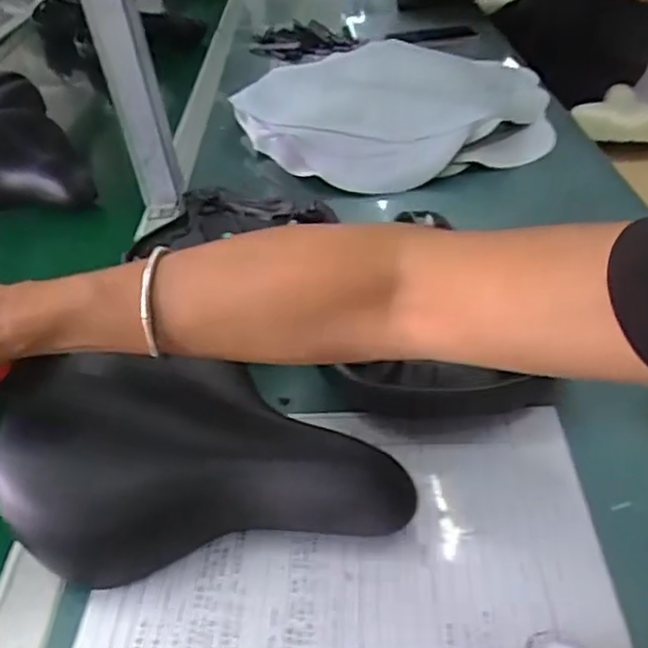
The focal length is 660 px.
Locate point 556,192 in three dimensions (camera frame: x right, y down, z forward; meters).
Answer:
(0.286, -0.161, 0.805)

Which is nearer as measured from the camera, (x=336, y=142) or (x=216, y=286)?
(x=216, y=286)

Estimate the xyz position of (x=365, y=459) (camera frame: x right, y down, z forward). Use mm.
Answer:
(25, 81, 391)

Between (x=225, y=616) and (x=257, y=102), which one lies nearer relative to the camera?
(x=225, y=616)

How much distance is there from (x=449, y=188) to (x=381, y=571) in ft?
1.649

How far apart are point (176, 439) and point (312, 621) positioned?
130 millimetres

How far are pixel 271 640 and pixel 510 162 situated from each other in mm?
613

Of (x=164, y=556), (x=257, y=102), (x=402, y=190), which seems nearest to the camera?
(x=164, y=556)

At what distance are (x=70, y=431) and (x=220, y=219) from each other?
0.311 metres

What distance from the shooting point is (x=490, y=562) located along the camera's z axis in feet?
1.247

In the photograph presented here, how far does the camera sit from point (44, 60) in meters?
1.552

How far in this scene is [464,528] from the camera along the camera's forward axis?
0.400 metres

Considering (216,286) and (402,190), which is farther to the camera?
(402,190)

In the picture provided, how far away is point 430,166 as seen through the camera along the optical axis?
2.482ft

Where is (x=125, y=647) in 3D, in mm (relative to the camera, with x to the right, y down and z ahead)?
(-108, 175, 355)

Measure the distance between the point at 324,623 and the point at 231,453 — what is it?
10.8cm

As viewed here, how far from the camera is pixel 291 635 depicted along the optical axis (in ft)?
1.167

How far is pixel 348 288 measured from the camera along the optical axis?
0.321m

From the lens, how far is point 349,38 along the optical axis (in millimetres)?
1199

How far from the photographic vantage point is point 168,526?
38.7cm

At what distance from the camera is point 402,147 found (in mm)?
764

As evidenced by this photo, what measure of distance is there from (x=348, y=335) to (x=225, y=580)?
0.168 metres

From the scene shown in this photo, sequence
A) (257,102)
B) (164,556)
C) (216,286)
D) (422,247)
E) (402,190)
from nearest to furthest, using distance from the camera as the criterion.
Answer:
1. (422,247)
2. (216,286)
3. (164,556)
4. (402,190)
5. (257,102)
